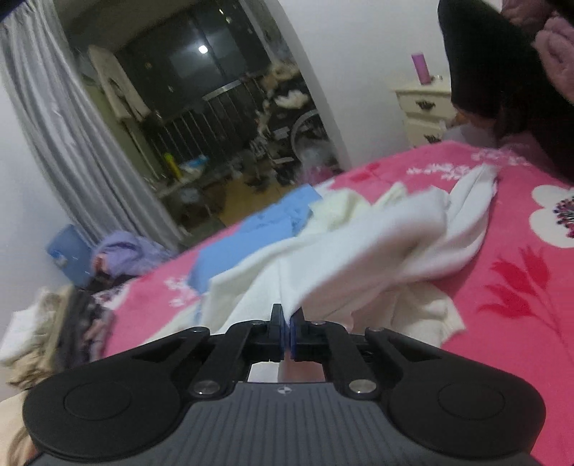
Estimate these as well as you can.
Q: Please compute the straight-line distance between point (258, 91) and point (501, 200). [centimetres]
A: 285.8 centimetres
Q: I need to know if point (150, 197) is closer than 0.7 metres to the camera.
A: no
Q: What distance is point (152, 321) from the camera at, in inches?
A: 18.6 inches
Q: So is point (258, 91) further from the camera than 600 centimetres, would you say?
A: no
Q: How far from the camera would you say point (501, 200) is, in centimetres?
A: 33.5 centimetres
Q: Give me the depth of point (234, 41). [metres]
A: 2.278 metres
